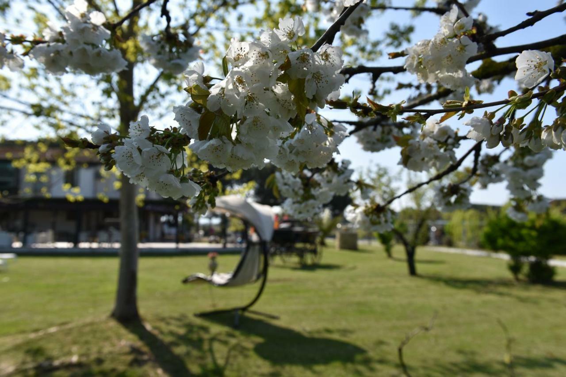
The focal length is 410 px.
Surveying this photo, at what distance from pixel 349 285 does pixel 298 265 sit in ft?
14.6

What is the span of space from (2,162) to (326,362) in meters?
24.8

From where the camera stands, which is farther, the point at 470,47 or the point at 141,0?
the point at 141,0

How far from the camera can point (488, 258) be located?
17.9m

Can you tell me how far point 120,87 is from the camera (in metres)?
5.11

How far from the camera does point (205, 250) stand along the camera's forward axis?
19.5 metres

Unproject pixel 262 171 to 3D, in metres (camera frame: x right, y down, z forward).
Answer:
(-1.53, -1.26, 30.97)

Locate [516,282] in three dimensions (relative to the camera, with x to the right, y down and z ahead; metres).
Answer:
(6.04, 2.43, 10.52)

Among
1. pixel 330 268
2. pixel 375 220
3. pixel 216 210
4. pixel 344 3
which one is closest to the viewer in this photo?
pixel 344 3

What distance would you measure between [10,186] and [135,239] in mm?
21735

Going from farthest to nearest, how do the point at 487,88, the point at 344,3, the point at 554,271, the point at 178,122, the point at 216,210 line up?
the point at 554,271 → the point at 216,210 → the point at 487,88 → the point at 344,3 → the point at 178,122

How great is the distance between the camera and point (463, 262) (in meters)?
15.8

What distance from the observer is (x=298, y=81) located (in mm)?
834

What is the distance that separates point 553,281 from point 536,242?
1.26m

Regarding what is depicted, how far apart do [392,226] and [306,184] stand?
0.58 metres

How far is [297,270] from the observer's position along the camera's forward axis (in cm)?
1248

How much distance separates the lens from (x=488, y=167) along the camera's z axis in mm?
2811

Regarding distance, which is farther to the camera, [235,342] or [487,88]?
[235,342]

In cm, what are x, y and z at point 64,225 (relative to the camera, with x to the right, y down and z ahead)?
(-1378, 236, 2564)

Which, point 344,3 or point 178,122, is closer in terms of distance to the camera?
point 178,122

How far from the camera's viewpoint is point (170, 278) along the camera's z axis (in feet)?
33.7

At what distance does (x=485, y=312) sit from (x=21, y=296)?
835cm

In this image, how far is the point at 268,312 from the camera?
6812mm
